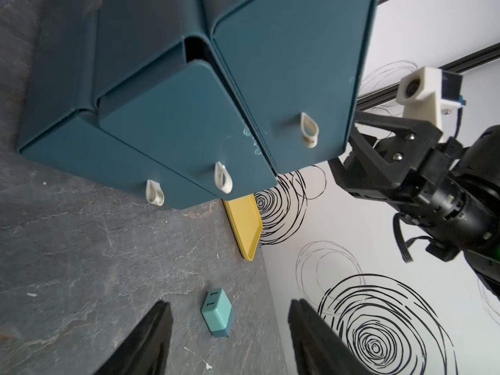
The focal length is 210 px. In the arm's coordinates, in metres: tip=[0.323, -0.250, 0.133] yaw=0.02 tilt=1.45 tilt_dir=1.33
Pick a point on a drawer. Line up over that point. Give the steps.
Drawer: at (77, 149)
Spot straight below the gripper: (46, 340)
Error right in the picture ~ -0.064 m, after correcting for the viewing angle (in raw pixels, the point is right of the landing spot)
Error up in the picture ~ 0.085 m
Picture right, in the arm's axes = (cos(yaw), sin(yaw)) = (cos(0.02), sin(0.02)) = (1.000, 0.020)
Picture up, in the arm's axes = (-sin(yaw), cos(yaw)) = (-0.020, 1.000)
Move = error right * picture right + error up * picture up = -0.064 * (1.000, 0.020) + 0.085 * (-0.020, 1.000) = (-0.066, 0.084) m
Goal = tip + move = (0.323, -0.250) + (-0.066, 0.084) = (0.257, -0.166) m
Distance to move = sqrt((-0.066)**2 + 0.084**2) = 0.107 m
Lined up to begin with (within 0.02 m)? 0.107 >= 0.02, so no
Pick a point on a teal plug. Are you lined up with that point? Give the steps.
Teal plug: at (216, 310)
Spot straight below the gripper: (46, 340)
Error right in the picture ~ 0.175 m
Error up in the picture ~ 0.066 m
Picture right, in the arm's axes = (cos(yaw), sin(yaw)) = (cos(0.02), sin(0.02)) = (1.000, 0.020)
Picture up, in the arm's axes = (-sin(yaw), cos(yaw)) = (-0.020, 1.000)
Move = error right * picture right + error up * picture up = 0.175 * (1.000, 0.020) + 0.066 * (-0.020, 1.000) = (0.174, 0.070) m
Goal = tip + move = (0.323, -0.250) + (0.174, 0.070) = (0.497, -0.180) m
Distance to move = sqrt(0.174**2 + 0.070**2) = 0.188 m
Lined up (within 0.02 m)? 0.188 >= 0.02, so no
